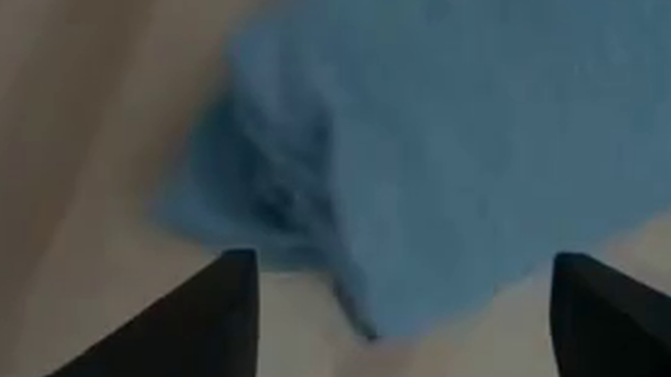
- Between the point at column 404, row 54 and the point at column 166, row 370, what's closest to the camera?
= point at column 166, row 370
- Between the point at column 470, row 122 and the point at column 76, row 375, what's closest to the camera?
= point at column 76, row 375
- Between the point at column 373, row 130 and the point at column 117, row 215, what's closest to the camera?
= point at column 373, row 130
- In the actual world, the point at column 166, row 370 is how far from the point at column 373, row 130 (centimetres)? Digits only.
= 13.9
